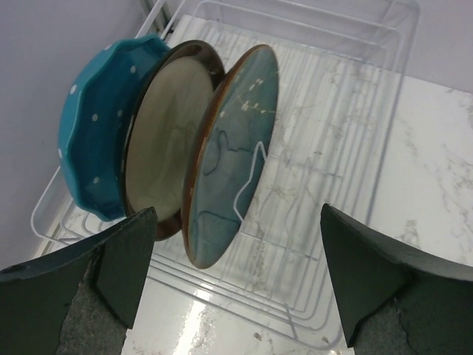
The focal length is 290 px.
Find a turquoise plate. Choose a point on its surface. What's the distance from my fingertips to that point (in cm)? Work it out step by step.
Where the fingertips would meet: at (237, 214), depth ≈ 14.9 cm
Turquoise plate: at (102, 95), depth ≈ 25.1 cm
Forward = object depth − fingertip depth = 25.1 − 14.9 = 10.2 cm
Right of the fingertips ≈ -11.9 cm
Down from the fingertips ≈ -9.1 cm
Total distance = √(forward² + right² + down²) = √(10.2² + (-11.9)² + (-9.1)²) = 18.1 cm
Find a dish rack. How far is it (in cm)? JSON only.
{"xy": [342, 51], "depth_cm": 44.7}
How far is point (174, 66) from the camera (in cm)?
25.3
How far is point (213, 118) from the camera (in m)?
0.18
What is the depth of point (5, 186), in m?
0.34
